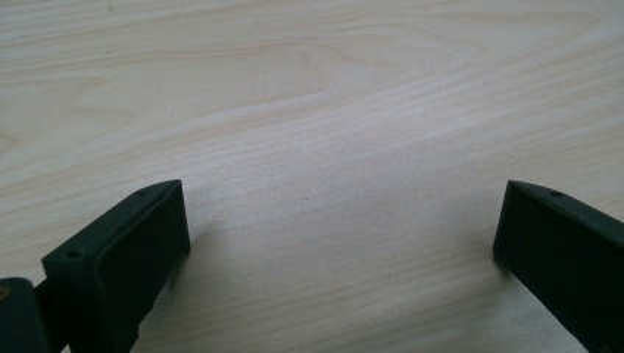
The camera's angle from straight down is 25 degrees.
